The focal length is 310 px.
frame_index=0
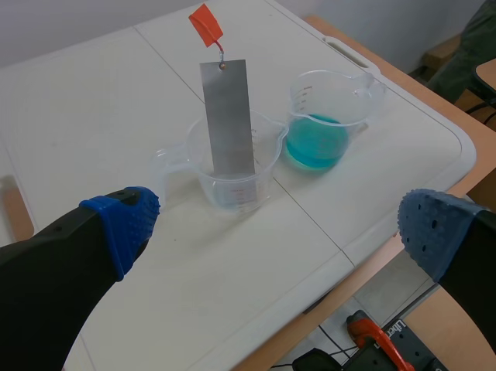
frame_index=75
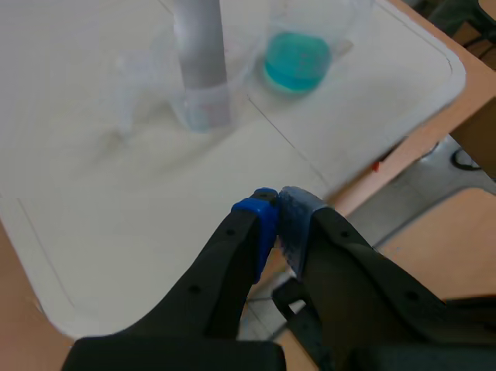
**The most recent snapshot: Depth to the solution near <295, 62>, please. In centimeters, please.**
32.6cm

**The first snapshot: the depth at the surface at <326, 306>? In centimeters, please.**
51.2cm

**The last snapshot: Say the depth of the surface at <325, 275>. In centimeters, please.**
9.4cm

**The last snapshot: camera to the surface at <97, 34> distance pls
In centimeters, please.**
36.9cm

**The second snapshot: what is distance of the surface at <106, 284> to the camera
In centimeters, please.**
25.3cm

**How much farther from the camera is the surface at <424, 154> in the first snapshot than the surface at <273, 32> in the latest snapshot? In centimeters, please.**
6.4cm

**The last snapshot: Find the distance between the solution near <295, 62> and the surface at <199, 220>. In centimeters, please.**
19.7cm

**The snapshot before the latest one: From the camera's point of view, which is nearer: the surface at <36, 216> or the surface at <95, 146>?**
the surface at <36, 216>

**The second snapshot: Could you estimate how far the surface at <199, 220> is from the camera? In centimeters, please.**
28.3cm

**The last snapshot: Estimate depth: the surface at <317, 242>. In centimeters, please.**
10.0cm

